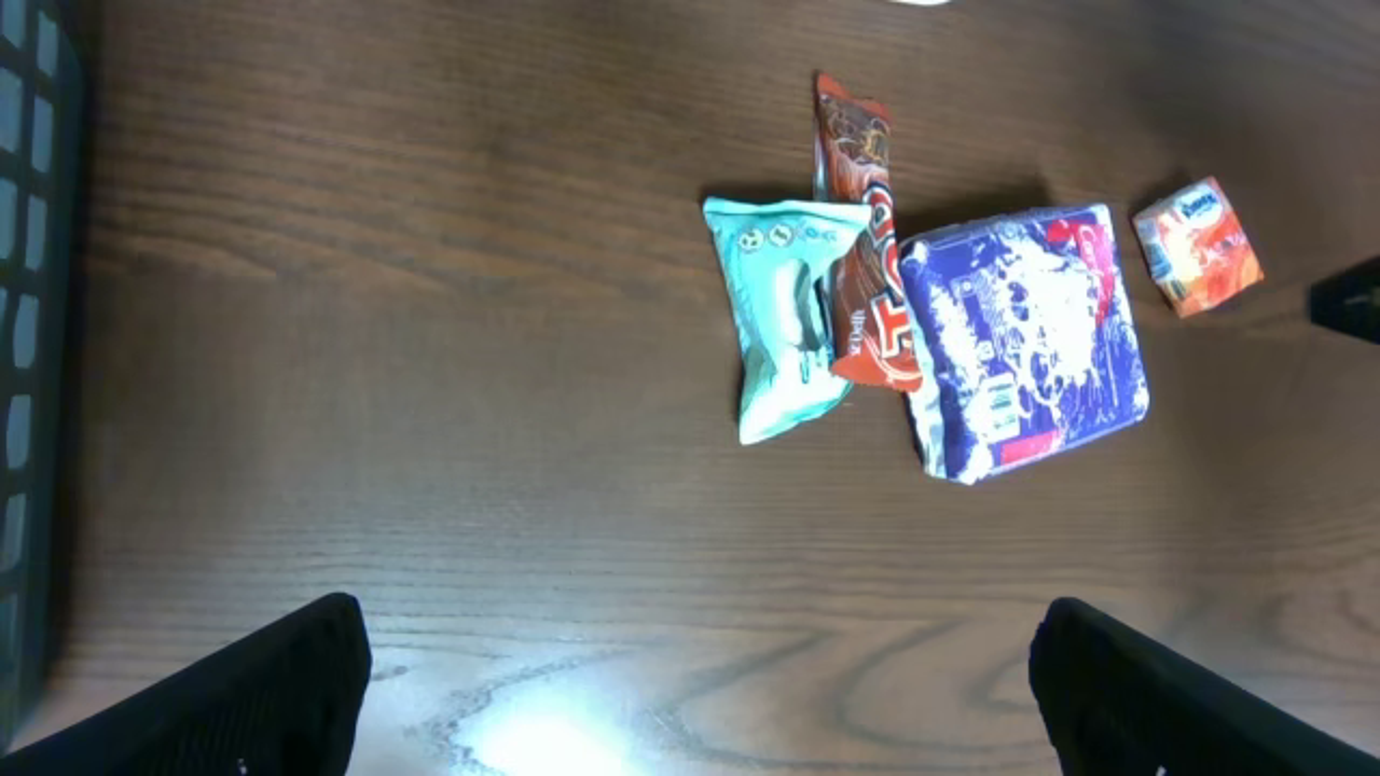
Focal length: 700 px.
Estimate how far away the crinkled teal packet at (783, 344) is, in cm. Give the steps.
Actual size ≈ 11.7 cm
Endpoints: (781, 433), (787, 202)
Size in the image = √((787 - 781)² + (433 - 202)²) = 231 px
Depth = focal length · actual size / size in the image = 700 · 11.7 / 231 = 35.5 cm
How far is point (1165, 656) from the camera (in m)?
0.074
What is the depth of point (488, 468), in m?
0.343
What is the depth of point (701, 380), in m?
0.373
